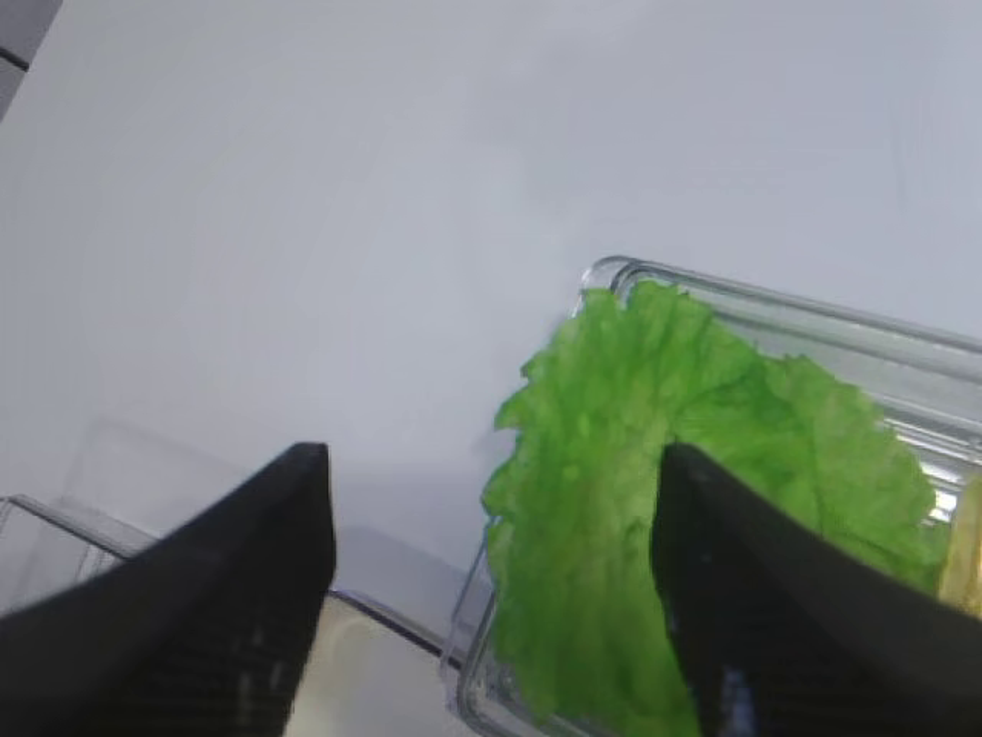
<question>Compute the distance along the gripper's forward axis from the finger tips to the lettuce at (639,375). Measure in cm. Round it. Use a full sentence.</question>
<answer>Ignoring sideways offset, the lettuce at (639,375) is ahead of the fingertips along the gripper's axis by 8 centimetres.</answer>
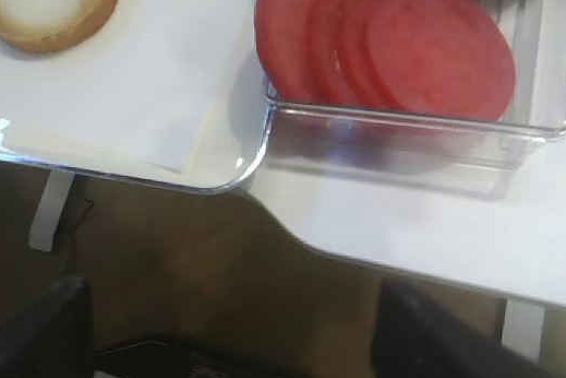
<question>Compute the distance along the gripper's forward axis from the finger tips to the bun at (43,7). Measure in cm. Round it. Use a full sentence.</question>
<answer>Ignoring sideways offset, the bun at (43,7) is ahead of the fingertips along the gripper's axis by 25 centimetres.</answer>
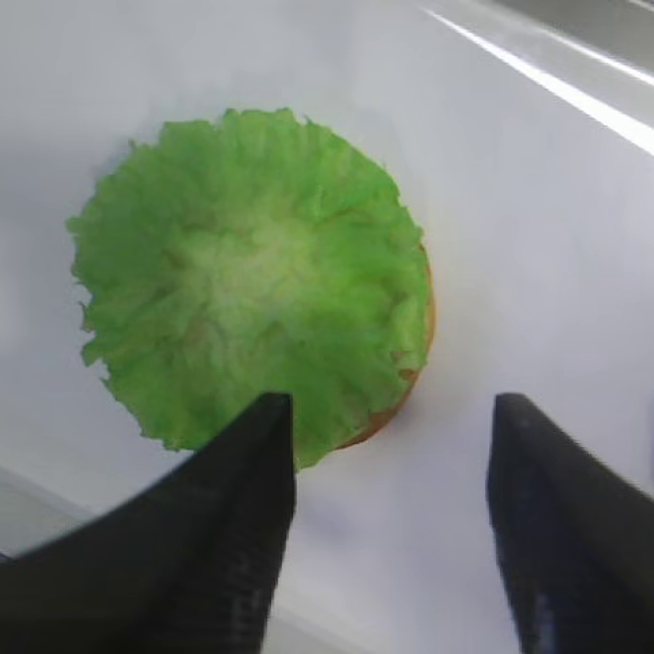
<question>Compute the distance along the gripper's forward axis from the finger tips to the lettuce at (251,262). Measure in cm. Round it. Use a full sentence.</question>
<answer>Ignoring sideways offset, the lettuce at (251,262) is ahead of the fingertips along the gripper's axis by 10 centimetres.</answer>
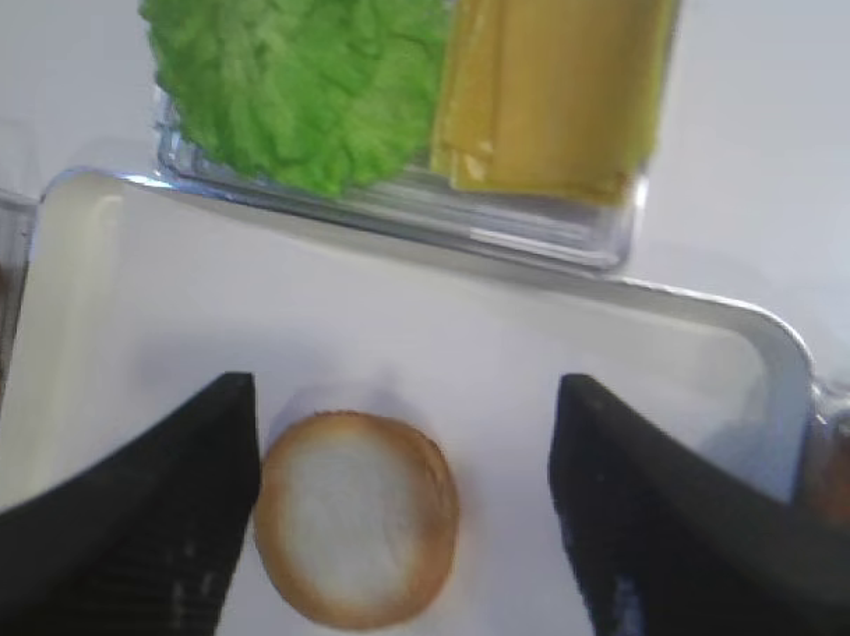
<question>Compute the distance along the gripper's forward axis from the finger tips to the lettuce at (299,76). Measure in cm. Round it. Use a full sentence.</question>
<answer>Ignoring sideways offset, the lettuce at (299,76) is ahead of the fingertips along the gripper's axis by 20 centimetres.</answer>
